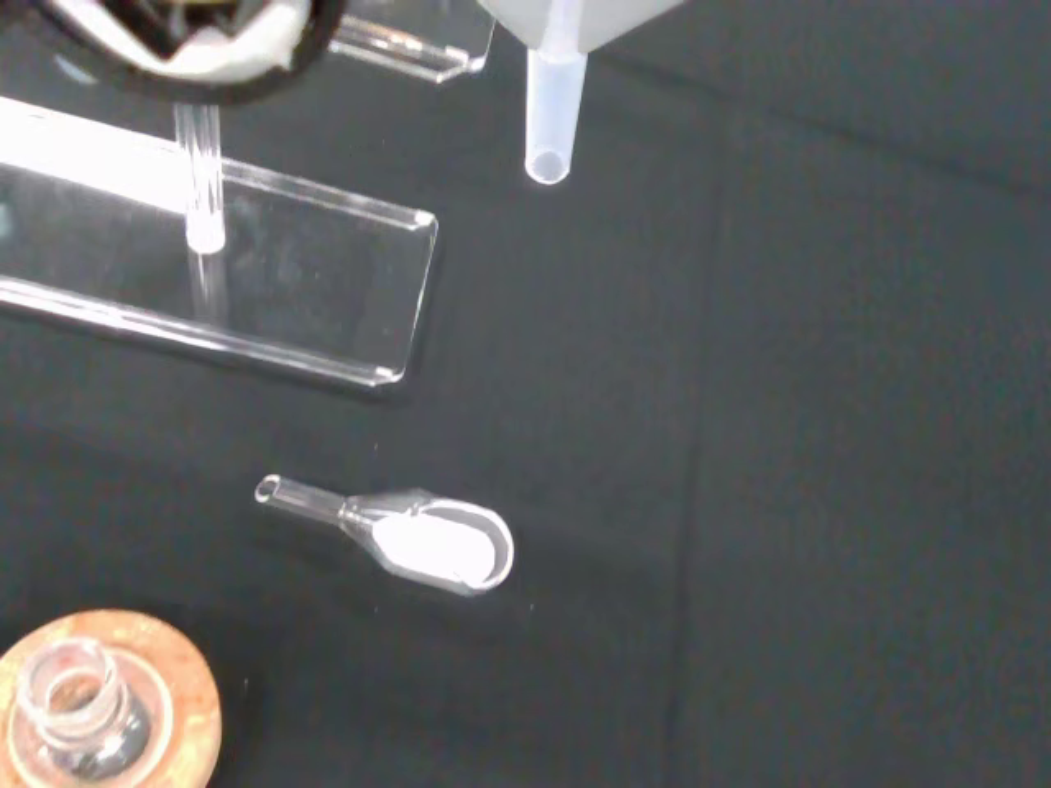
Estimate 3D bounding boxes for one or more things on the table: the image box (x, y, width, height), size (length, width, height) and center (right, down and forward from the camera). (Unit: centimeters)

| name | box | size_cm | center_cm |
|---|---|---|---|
| clear glass scoop | [255, 474, 259, 122] | [10.7, 3.1, 2.5] | [-5.7, 5.6, 41.2] |

